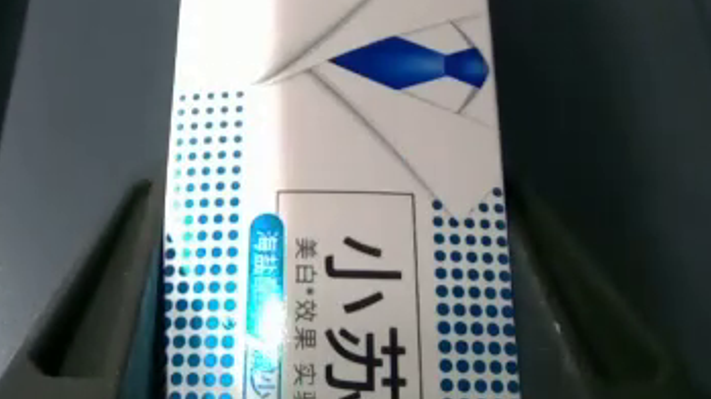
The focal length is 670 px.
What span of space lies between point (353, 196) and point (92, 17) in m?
0.104

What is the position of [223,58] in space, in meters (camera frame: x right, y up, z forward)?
(-0.023, 0.025, 0.117)

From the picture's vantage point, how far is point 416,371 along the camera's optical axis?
10.4 cm

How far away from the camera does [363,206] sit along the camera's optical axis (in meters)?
0.113

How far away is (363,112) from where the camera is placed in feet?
0.380

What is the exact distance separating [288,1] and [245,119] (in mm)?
22

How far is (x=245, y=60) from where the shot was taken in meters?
0.117

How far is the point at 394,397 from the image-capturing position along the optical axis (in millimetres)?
103

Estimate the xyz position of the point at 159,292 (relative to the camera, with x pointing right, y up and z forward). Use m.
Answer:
(-0.032, -0.015, 0.107)

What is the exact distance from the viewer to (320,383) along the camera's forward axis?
0.104 m

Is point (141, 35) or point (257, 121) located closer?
point (257, 121)

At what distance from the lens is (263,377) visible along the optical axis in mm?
104

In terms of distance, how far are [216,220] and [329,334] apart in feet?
0.086

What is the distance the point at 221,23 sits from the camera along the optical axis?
0.118m

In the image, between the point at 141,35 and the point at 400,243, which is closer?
the point at 400,243
